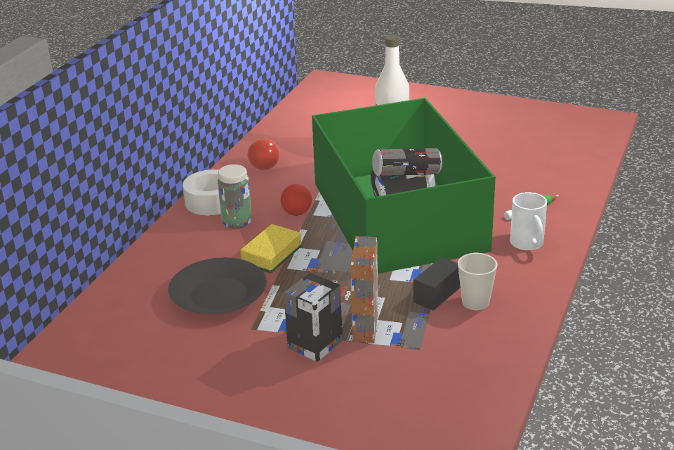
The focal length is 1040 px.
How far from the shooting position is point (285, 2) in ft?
9.060

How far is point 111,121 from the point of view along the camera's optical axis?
6.876ft

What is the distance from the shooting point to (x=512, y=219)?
6.776 ft

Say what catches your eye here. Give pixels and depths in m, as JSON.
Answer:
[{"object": "sponge", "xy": [272, 247], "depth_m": 2.047}, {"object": "can", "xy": [406, 162], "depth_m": 2.076}]

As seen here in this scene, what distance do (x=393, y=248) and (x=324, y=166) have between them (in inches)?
11.89

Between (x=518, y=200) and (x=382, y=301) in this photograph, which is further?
(x=518, y=200)

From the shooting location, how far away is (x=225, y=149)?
258.4cm

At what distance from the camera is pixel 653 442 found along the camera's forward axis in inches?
104.31

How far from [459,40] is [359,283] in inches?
133.77

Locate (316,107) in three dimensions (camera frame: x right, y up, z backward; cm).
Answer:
(-5.3, 30.1, -266.8)

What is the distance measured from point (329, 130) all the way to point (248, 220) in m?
0.271

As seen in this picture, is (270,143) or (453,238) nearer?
(453,238)

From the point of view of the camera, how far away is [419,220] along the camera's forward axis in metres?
1.984

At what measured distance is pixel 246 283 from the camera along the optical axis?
1.996 metres

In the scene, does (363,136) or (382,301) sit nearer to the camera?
(382,301)

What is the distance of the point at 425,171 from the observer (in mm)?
2100

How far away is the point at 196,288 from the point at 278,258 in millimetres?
171

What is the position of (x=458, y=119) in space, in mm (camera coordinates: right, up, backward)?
(302, 262, -2583)
